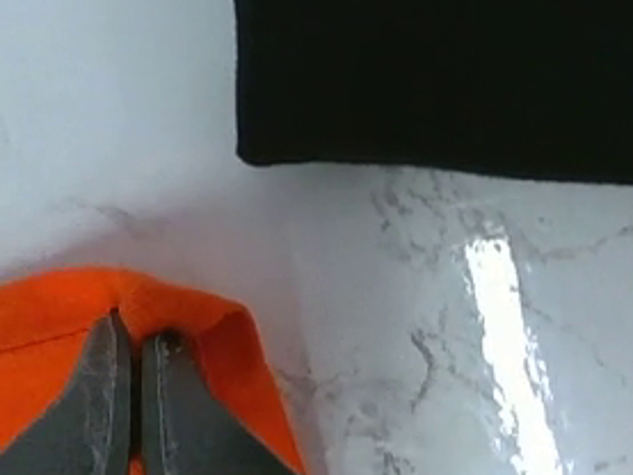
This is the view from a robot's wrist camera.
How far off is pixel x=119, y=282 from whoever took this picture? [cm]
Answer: Around 16.0 cm.
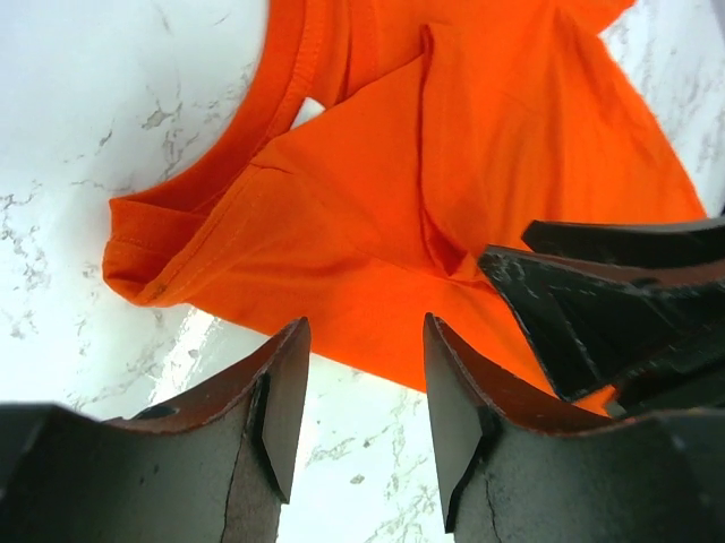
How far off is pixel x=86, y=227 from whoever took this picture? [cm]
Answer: Around 18.0 cm.
